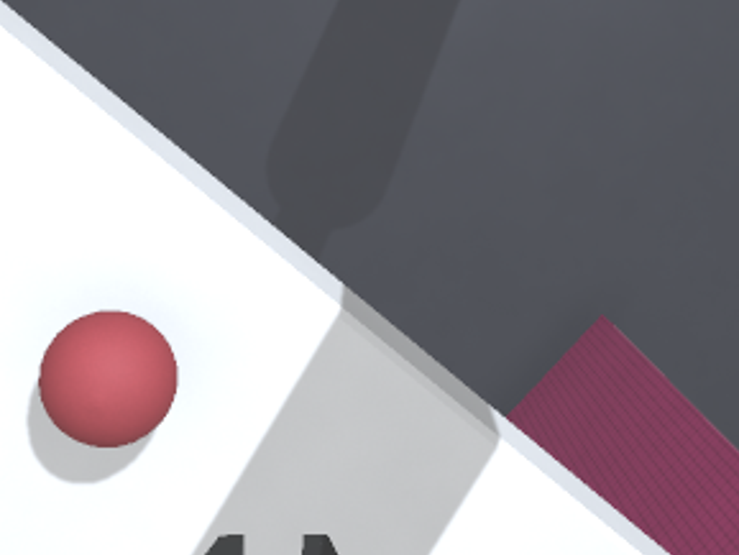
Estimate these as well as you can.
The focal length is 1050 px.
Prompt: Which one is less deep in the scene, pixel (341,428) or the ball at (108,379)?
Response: The ball at (108,379) is closest.

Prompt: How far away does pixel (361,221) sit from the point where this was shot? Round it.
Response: I'd say 121 cm.

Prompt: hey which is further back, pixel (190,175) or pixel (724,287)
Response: I think pixel (724,287).

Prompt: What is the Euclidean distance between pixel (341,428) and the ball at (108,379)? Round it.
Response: I'd say 6 cm.

